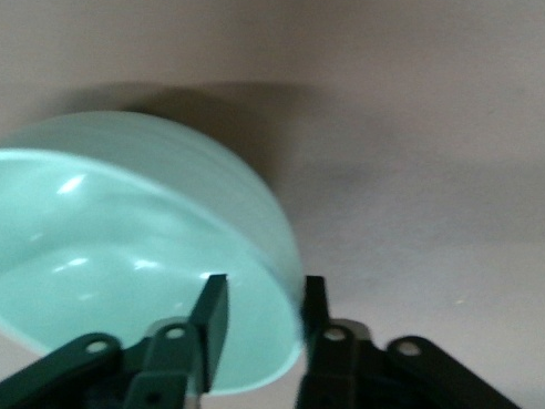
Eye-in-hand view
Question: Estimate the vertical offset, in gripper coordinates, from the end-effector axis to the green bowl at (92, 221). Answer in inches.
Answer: 0.9 inches up

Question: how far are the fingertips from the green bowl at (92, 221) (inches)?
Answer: ~3.4 inches

